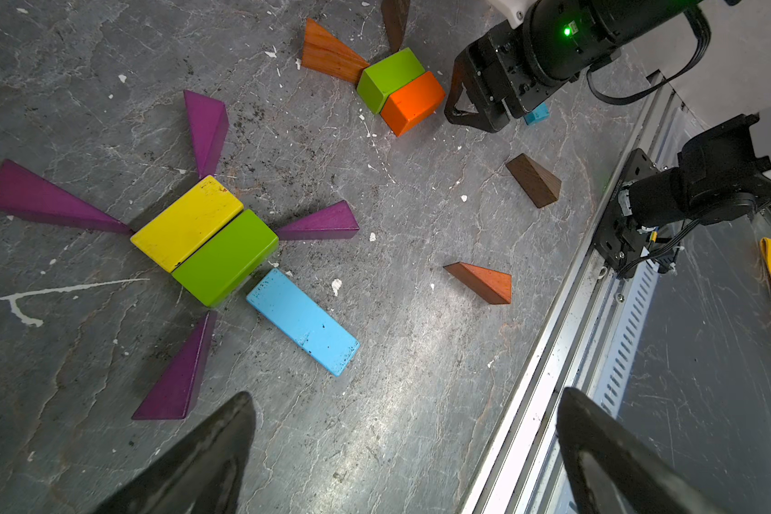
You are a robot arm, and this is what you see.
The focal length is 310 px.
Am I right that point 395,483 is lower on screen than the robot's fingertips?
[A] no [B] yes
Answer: B
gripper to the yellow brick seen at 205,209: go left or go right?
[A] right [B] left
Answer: B
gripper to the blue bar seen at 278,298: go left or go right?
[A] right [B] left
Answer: B
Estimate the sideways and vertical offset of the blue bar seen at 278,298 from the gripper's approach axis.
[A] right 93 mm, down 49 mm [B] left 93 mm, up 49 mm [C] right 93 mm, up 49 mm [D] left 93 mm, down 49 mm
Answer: D
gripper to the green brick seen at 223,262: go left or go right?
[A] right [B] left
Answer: B
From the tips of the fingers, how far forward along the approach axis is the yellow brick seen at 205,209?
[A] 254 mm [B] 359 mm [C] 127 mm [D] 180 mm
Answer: C
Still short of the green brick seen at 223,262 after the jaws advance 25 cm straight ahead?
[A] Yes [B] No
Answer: B
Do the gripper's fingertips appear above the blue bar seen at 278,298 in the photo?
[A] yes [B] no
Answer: B
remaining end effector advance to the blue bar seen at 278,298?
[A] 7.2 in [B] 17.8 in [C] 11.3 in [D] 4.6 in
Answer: D
